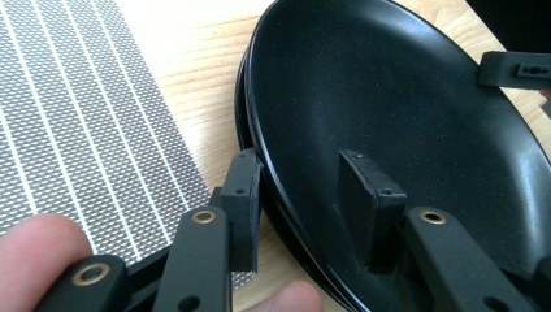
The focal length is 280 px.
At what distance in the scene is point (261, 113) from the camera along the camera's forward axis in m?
0.105

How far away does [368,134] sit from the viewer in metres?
0.175

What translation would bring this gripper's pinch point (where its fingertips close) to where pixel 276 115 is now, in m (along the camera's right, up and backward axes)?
(-0.009, 0.026, -0.011)

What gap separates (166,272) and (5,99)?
0.398ft

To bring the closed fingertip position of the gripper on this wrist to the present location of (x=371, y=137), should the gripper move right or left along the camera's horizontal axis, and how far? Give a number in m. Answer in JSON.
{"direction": "right", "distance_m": 0.050}

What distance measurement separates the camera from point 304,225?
8.7cm

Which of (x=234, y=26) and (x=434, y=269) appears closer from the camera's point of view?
(x=434, y=269)

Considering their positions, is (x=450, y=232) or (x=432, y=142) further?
(x=432, y=142)

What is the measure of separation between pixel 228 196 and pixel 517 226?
7.57 inches

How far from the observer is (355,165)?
0.289 feet

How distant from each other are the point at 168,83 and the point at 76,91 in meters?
0.042

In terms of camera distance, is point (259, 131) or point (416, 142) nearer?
point (259, 131)

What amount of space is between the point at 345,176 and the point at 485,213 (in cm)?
14.3

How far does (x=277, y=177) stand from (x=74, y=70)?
0.379ft

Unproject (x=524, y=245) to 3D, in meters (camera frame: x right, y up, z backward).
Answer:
(0.146, -0.052, -0.165)

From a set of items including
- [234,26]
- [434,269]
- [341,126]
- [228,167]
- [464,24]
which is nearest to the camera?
[434,269]

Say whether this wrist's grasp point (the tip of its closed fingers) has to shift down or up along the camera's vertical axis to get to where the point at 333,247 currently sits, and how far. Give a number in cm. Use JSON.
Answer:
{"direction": "down", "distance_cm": 2.7}

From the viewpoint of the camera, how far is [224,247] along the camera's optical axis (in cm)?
5.9

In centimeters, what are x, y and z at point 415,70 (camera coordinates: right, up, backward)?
(10.4, 6.4, -20.9)

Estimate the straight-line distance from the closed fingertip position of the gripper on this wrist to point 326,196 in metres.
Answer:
0.020

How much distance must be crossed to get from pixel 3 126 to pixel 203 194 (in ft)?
0.274

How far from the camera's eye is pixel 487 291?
0.156 feet

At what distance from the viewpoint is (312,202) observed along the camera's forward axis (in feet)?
0.373

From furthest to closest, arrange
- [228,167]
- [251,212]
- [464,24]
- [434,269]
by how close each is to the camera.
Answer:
[464,24], [228,167], [251,212], [434,269]

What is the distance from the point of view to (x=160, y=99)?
14.6cm

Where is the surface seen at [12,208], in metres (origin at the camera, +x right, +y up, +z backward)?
(-0.097, -0.019, -0.103)

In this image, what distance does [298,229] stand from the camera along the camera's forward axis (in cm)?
8.6
